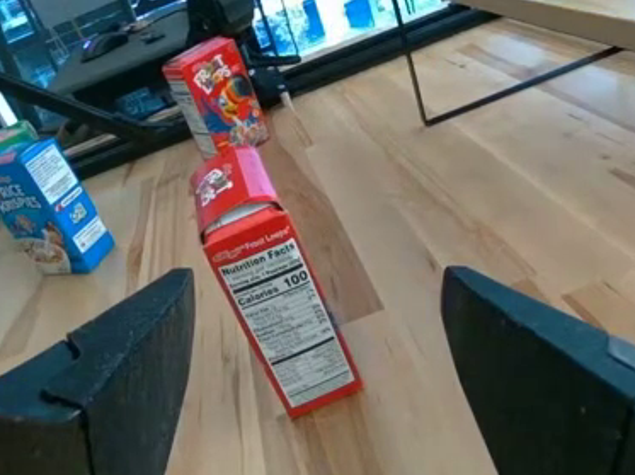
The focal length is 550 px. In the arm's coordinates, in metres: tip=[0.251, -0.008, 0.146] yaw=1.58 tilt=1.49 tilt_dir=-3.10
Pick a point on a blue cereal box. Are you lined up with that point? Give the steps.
Blue cereal box: at (26, 179)
Going straight down, the gripper lands: below the picture
Gap right in the picture ≈ -0.251 m
Gap up in the picture ≈ 0.335 m
Picture right, in the arm's axes = (cos(yaw), sin(yaw)) = (cos(1.58), sin(1.58)) = (-0.009, 1.000)
Picture up, in the arm's axes = (-sin(yaw), cos(yaw)) = (-1.000, -0.009)
Move = gap right × picture right + gap up × picture up = -0.251 × (-0.009, 1.000) + 0.335 × (-1.000, -0.009) = (-0.333, -0.254) m
New position = tip + move = (0.251, -0.008) + (-0.333, -0.254) = (-0.082, -0.262) m
Distance to move = √((-0.333)² + (-0.254)²) = 0.419 m
Lined up (within 0.02 m)? 0.419 ≥ 0.02, so no
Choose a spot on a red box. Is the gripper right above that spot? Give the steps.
Red box: at (252, 244)
Going straight down, the gripper lands: below the picture
Gap right in the picture ≈ -0.037 m
Gap up in the picture ≈ 0.112 m
Picture right, in the arm's axes = (cos(yaw), sin(yaw)) = (cos(1.58), sin(1.58)) = (-0.009, 1.000)
Picture up, in the arm's axes = (-sin(yaw), cos(yaw)) = (-1.000, -0.009)
Move = gap right × picture right + gap up × picture up = -0.037 × (-0.009, 1.000) + 0.112 × (-1.000, -0.009) = (-0.112, -0.038) m
New position = tip + move = (0.251, -0.008) + (-0.112, -0.038) = (0.139, -0.046) m
Distance to move = √((-0.112)² + (-0.038)²) = 0.118 m
Lined up (within 0.02 m)? 0.118 ≥ 0.02, so no
